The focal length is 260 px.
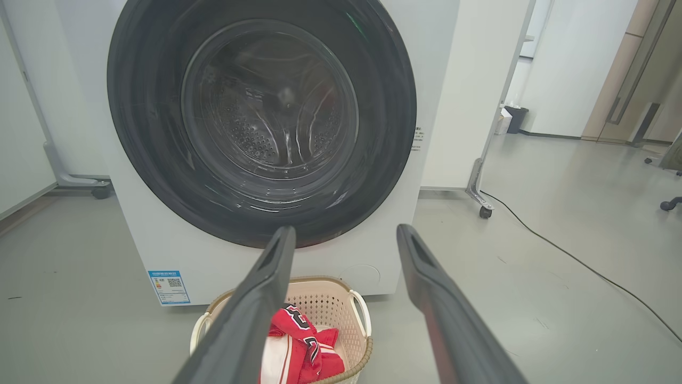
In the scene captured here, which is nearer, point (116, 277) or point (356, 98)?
point (356, 98)

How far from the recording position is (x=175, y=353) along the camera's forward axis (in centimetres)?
52.2

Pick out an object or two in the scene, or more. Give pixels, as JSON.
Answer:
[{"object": "steel drum", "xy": [266, 134]}]

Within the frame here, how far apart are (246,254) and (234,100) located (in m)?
0.319

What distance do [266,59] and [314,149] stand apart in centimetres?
17.5

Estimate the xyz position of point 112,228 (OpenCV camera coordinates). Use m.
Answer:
(-0.757, 0.080, 0.824)

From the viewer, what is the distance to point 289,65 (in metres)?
0.441

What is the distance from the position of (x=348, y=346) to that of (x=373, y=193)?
0.326 meters

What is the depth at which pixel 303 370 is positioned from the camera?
0.461 meters

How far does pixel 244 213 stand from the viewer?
49.4cm

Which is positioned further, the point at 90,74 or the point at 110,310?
the point at 110,310

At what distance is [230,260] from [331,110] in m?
0.380

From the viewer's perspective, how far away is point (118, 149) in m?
0.415

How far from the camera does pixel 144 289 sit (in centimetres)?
64.3

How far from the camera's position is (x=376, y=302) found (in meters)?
0.774

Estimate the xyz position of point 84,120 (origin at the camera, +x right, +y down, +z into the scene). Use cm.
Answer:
(-93.7, -30.3, 89.2)

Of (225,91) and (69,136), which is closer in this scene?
(225,91)

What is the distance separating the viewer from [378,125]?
0.443 m
